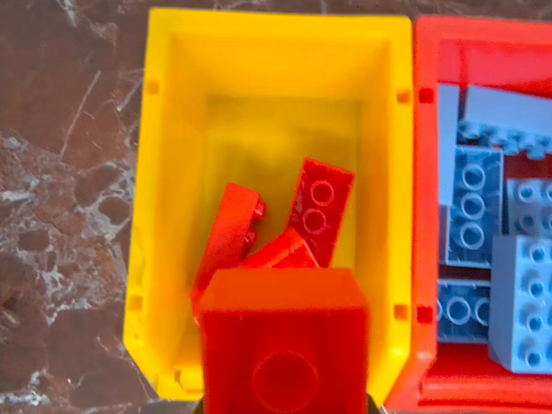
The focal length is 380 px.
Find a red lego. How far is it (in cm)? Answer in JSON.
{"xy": [284, 322], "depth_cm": 6.2}
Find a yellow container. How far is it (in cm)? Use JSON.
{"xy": [265, 89], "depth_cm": 23.4}
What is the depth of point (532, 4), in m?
0.251
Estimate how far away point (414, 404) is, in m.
0.195
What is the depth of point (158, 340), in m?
0.172
